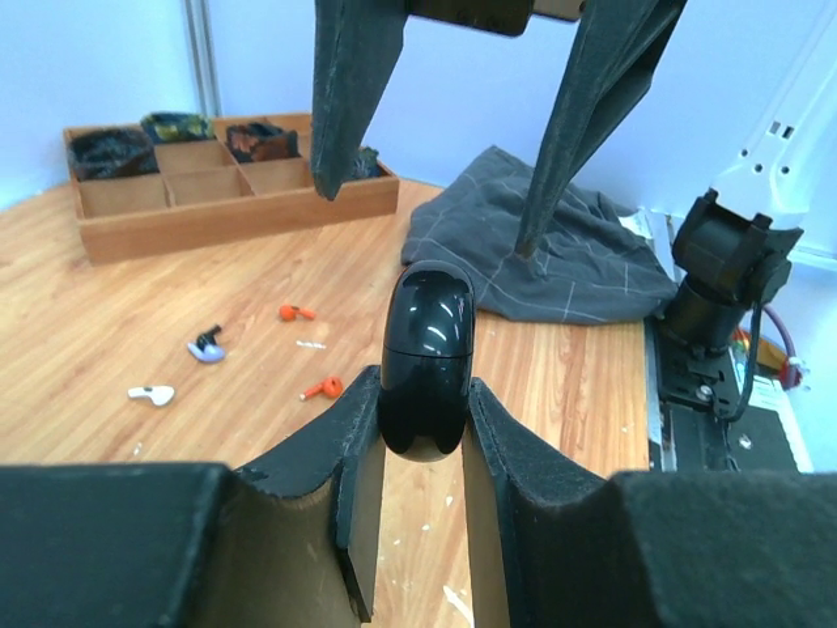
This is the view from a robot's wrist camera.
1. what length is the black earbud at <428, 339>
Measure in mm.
Approximately 47 millimeters.
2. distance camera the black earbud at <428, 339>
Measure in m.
Approximately 0.111 meters.
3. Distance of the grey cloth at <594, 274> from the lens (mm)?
Approximately 544 millimeters.
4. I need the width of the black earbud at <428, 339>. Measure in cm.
Approximately 2.0 centimeters.
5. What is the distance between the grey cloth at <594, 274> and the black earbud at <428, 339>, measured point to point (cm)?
Approximately 47.1 centimeters.
